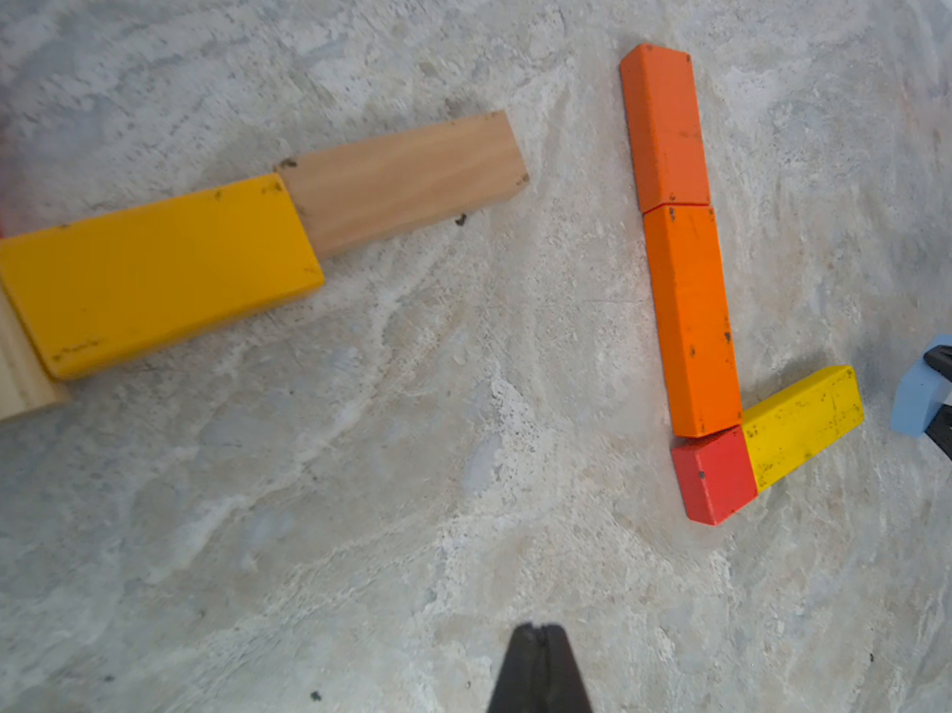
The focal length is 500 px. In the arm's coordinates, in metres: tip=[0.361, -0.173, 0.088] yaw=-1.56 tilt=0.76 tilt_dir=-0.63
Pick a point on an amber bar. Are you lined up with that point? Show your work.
Amber bar: at (156, 273)
Spot straight below the gripper: (427, 556)
Error right in the picture ≈ -0.071 m
Error up in the picture ≈ 0.073 m
Picture right, in the arm's axes = (cos(yaw), sin(yaw)) = (cos(-1.56), sin(-1.56)) = (0.011, -1.000)
Picture up, in the arm's axes = (-sin(yaw), cos(yaw)) = (1.000, 0.011)
Move = error right × picture right + error up × picture up = -0.071 × (0.011, -1.000) + 0.073 × (1.000, 0.011) = (0.072, 0.072) m
Target = tip + move = (0.361, -0.173) + (0.072, 0.072) = (0.433, -0.101) m
Distance to move = √(0.072² + 0.072²) = 0.102 m
Lined up (within 0.02 m)? 0.102 ≥ 0.02, so no
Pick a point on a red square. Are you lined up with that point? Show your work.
Red square: at (714, 481)
Spot straight below the gripper: (427, 556)
Error right in the picture ≈ 0.114 m
Error up in the picture ≈ 0.017 m
Picture right, in the arm's axes = (cos(yaw), sin(yaw)) = (cos(-1.56), sin(-1.56)) = (0.011, -1.000)
Picture up, in the arm's axes = (-sin(yaw), cos(yaw)) = (1.000, 0.011)
Move = error right × picture right + error up × picture up = 0.114 × (0.011, -1.000) + 0.017 × (1.000, 0.011) = (0.018, -0.114) m
Target = tip + move = (0.361, -0.173) + (0.018, -0.114) = (0.379, -0.287) m
Distance to move = √(0.018² + (-0.114)²) = 0.115 m
Lined up (within 0.02 m)? 0.115 ≥ 0.02, so no
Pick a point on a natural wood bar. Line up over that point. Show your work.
Natural wood bar: at (404, 181)
Spot straight below the gripper: (427, 556)
Error right in the picture ≈ -0.015 m
Error up in the picture ≈ 0.106 m
Picture right, in the arm's axes = (cos(yaw), sin(yaw)) = (cos(-1.56), sin(-1.56)) = (0.011, -1.000)
Picture up, in the arm's axes = (-sin(yaw), cos(yaw)) = (1.000, 0.011)
Move = error right × picture right + error up × picture up = -0.015 × (0.011, -1.000) + 0.106 × (1.000, 0.011) = (0.106, 0.016) m
Target = tip + move = (0.361, -0.173) + (0.106, 0.016) = (0.467, -0.157) m
Distance to move = √(0.106² + 0.016²) = 0.107 m
Already lined up (within 0.02 m)? 0.107 ≥ 0.02, so no
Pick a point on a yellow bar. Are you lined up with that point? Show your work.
Yellow bar: at (804, 420)
Spot straight below the gripper: (427, 556)
Error right in the picture ≈ 0.174 m
Error up in the picture ≈ 0.039 m
Picture right, in the arm's axes = (cos(yaw), sin(yaw)) = (cos(-1.56), sin(-1.56)) = (0.011, -1.000)
Picture up, in the arm's axes = (-sin(yaw), cos(yaw)) = (1.000, 0.011)
Move = error right × picture right + error up × picture up = 0.174 × (0.011, -1.000) + 0.039 × (1.000, 0.011) = (0.041, -0.174) m
Target = tip + move = (0.361, -0.173) + (0.041, -0.174) = (0.402, -0.347) m
Distance to move = √(0.041² + (-0.174)²) = 0.179 m
Lined up (within 0.02 m)? 0.179 ≥ 0.02, so no
